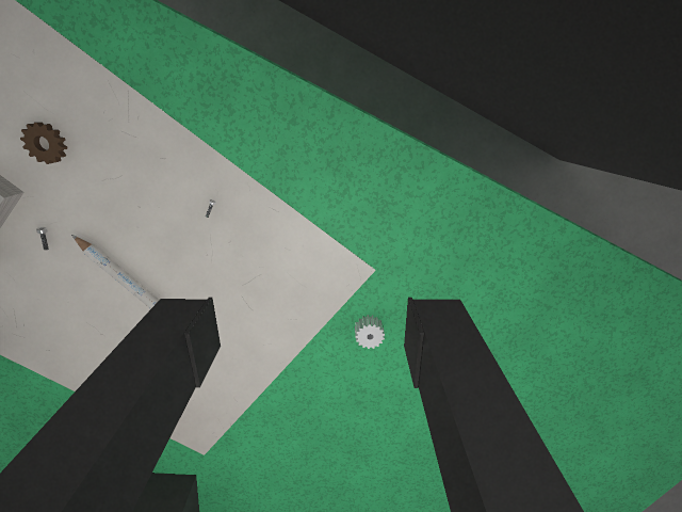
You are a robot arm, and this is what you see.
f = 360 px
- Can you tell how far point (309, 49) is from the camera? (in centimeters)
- Around 111.2 cm.
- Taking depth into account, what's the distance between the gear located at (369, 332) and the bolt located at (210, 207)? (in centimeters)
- Around 24.1 cm.
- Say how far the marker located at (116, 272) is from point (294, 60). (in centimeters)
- Around 95.5 cm.
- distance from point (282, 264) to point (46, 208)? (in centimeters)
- Around 27.1 cm.
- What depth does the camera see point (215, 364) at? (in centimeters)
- Around 49.1 cm.
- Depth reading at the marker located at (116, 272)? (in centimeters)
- Around 42.0 cm.
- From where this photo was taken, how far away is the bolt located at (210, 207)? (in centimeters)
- Around 39.9 cm.
